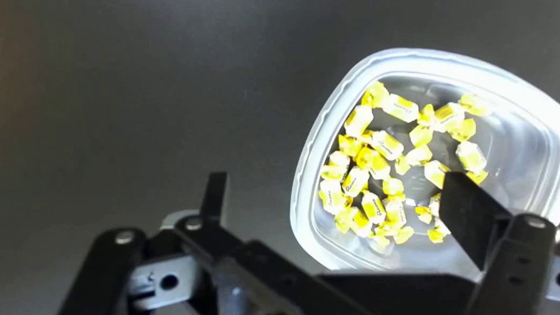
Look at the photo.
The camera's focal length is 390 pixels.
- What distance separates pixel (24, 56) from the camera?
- ~31.1 centimeters
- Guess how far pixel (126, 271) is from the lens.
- ~9.3 centimeters
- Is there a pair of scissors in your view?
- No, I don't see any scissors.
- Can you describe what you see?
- I see a clear plastic container holding yellow-and-white wrapped sweets on a dark surface, with black gripper parts along the bottom and right of the view.
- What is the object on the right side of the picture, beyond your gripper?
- It is a clear plastic container with rounded corners.
